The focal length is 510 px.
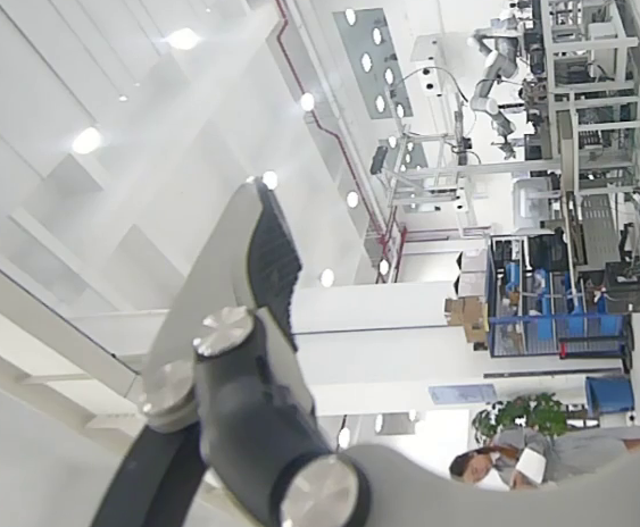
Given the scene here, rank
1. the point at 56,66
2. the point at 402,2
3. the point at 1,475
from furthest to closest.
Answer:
the point at 402,2, the point at 1,475, the point at 56,66

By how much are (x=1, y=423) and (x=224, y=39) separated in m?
3.74

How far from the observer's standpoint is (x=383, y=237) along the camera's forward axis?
7.78 m

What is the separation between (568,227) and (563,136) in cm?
85.6

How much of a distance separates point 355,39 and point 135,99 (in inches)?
124.44

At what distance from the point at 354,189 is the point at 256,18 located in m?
2.85

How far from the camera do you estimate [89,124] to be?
433.5cm

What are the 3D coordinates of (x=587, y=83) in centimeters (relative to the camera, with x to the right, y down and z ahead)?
(220.6, -150.2, 379.2)

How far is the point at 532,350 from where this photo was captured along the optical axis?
5980mm

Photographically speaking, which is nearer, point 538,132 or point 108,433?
point 538,132

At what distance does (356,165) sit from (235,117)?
2.12 m

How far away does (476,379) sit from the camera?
6305 millimetres

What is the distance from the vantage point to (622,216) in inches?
167.52

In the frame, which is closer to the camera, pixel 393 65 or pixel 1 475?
pixel 1 475

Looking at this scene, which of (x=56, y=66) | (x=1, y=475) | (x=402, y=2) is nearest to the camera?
(x=56, y=66)

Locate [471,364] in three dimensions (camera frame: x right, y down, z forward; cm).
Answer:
(181.4, 125.6, 639.5)

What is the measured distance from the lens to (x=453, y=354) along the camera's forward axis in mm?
6534

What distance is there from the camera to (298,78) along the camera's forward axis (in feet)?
22.39

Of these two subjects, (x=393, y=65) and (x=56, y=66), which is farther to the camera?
(x=393, y=65)

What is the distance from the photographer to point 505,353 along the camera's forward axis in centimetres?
612.6

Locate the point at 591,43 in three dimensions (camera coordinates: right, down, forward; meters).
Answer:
(2.088, -1.731, 3.461)

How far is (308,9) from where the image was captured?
6.71 metres

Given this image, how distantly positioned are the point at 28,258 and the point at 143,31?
183.9 centimetres
